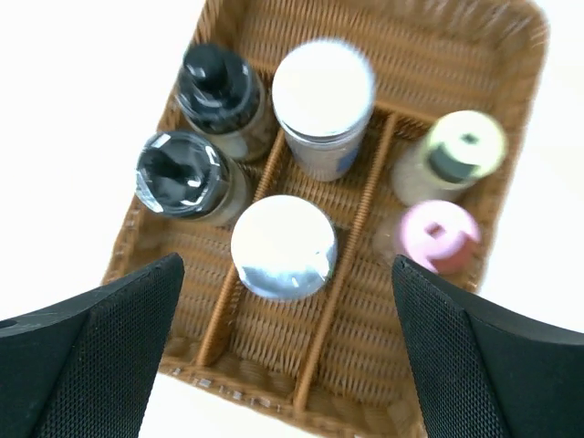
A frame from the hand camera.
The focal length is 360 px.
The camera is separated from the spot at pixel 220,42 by 33.7 centimetres.
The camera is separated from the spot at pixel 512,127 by 29.0 centimetres.
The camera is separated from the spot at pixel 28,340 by 6.7 centimetres.
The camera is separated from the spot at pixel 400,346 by 32.9 centimetres.
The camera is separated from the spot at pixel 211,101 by 24.2 centimetres.
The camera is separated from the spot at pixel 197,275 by 34.9 centimetres.
